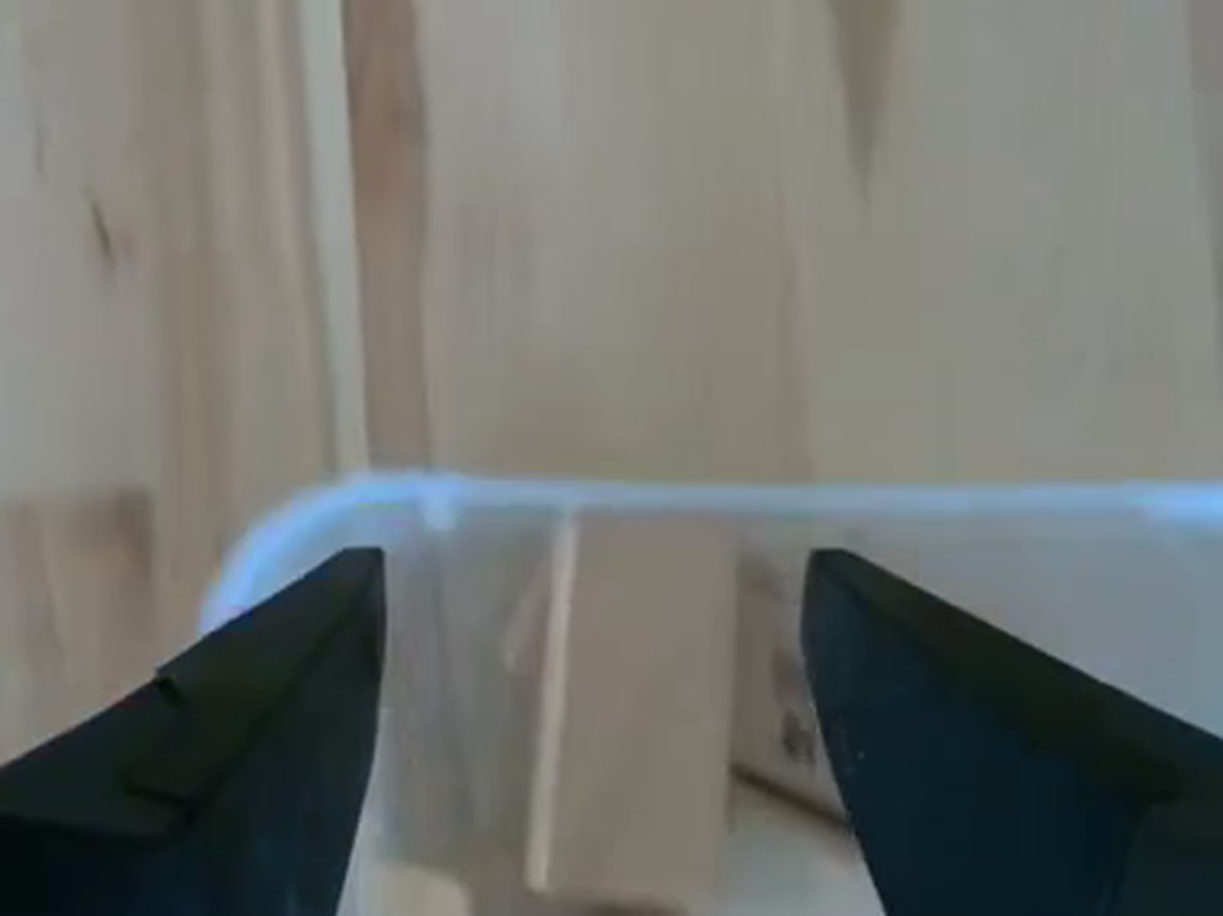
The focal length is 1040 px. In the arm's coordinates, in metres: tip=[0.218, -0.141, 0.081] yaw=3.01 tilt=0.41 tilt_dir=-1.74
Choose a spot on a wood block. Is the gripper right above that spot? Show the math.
Wood block: at (641, 635)
Going straight down, the gripper lands at: (576, 566)
Error right in the picture ~ 0.010 m
Error up in the picture ~ -0.011 m
Picture right, in the arm's axes = (cos(yaw), sin(yaw)) = (cos(3.01), sin(3.01)) = (-0.991, 0.131)
Picture up, in the arm's axes = (-sin(yaw), cos(yaw)) = (-0.131, -0.991)
Move = error right * picture right + error up * picture up = 0.010 * (-0.991, 0.131) + (-0.011) * (-0.131, -0.991) = (-0.008, 0.012) m
Goal = tip + move = (0.218, -0.141) + (-0.008, 0.012) = (0.210, -0.129) m
Distance to move = sqrt((-0.008)**2 + 0.012**2) = 0.014 m
Lined up (within 0.02 m)? 0.014 < 0.02, so yes
